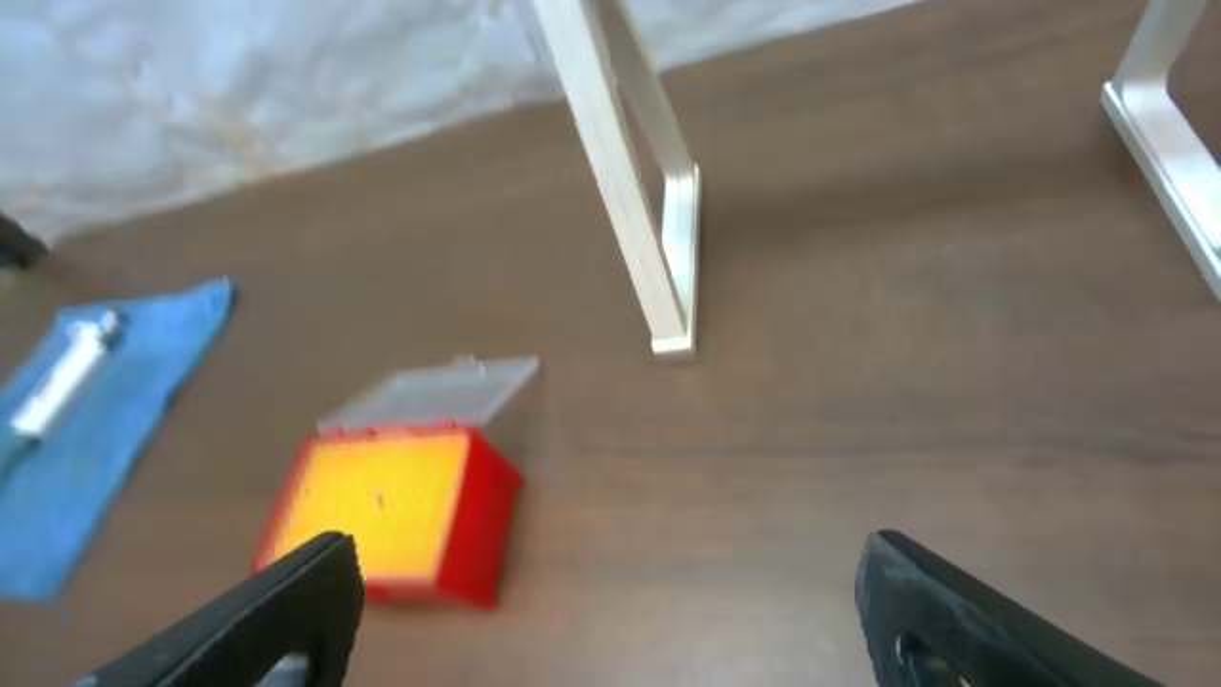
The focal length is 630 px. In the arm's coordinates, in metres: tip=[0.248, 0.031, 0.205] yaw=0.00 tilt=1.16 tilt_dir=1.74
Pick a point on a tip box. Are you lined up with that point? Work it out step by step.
Tip box: pixel (392, 506)
Spot straight below the gripper: below the picture
Offset right in the picture ≈ -0.183 m
Offset up in the picture ≈ 0.090 m
Picture right, in the arm's axes = (cos(yaw), sin(yaw)) = (cos(0.00), sin(0.00)) = (1.000, 0.000)
Picture up, in the arm's axes = (-sin(yaw), cos(yaw)) = (0.000, 1.000)
Move = offset right * picture right + offset up * picture up = -0.183 * (1.000, 0.000) + 0.090 * (0.000, 1.000) = (-0.183, 0.090) m
Target = tip + move = (0.248, 0.031) + (-0.183, 0.090) = (0.065, 0.121) m
Distance to move = sqrt((-0.183)^2 + 0.090^2) = 0.204 m
Lined up (within 0.02 m)? 0.204 >= 0.02, so no
